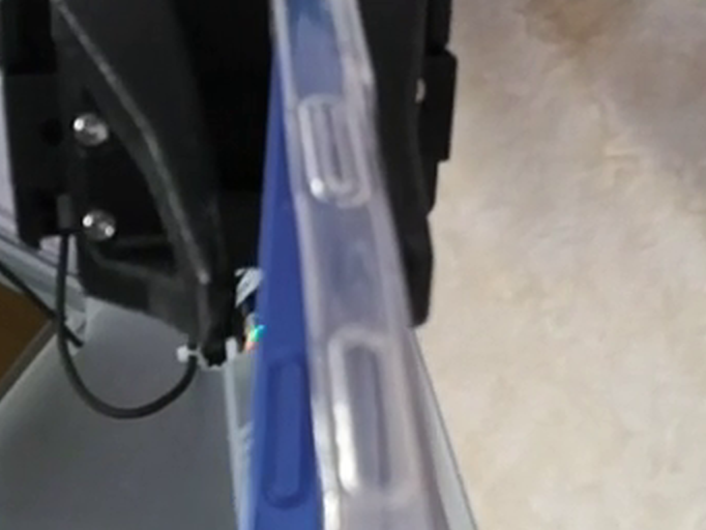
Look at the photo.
**how far away is point [499, 390] from the camera in this shot**
0.404 m

**how far away is point [348, 522] from the camera in this shot**
0.085 m

**how far away is point [458, 317] from the camera in this shot**
0.447 m

**how far away is point [274, 282] from the camera in this shot**
0.116 m

